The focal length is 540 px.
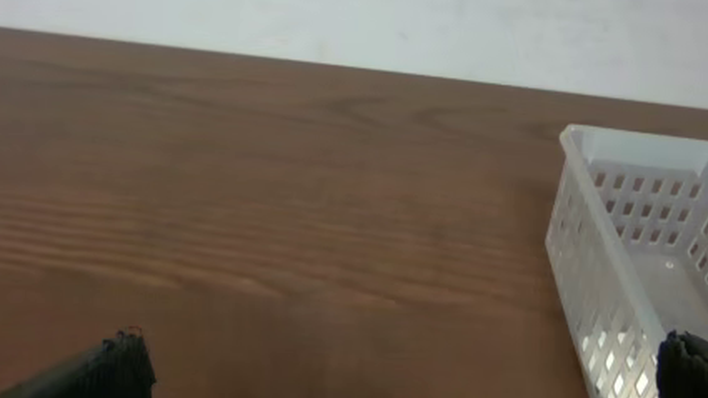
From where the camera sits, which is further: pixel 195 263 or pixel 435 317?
pixel 195 263

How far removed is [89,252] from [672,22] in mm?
576

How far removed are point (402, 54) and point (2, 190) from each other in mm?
385

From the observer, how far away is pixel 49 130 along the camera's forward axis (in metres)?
0.45

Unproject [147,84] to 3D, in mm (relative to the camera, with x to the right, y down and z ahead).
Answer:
(-197, -111, 531)

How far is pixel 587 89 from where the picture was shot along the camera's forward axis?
0.59m

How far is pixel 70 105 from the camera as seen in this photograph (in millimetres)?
487

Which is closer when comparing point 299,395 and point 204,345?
point 299,395

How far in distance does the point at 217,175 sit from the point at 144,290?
0.398 feet

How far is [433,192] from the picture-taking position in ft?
1.39

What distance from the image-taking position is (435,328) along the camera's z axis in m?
0.31

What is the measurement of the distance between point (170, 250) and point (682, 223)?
0.34 m

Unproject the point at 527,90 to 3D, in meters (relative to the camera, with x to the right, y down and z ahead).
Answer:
(0.198, -0.124, 0.599)

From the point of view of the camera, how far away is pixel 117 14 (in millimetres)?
588

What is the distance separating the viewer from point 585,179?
0.965 feet

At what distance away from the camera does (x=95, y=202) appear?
0.38m

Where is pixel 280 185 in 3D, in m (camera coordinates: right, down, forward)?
(-0.054, -0.010, 0.415)

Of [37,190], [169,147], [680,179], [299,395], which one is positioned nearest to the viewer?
[299,395]

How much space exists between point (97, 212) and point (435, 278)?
0.23 meters

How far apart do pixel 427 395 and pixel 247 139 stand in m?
0.27

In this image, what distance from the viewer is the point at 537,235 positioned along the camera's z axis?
0.39 metres

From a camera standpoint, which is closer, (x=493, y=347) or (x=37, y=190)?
(x=493, y=347)

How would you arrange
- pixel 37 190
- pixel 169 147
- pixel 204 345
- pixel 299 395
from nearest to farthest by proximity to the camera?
pixel 299 395
pixel 204 345
pixel 37 190
pixel 169 147
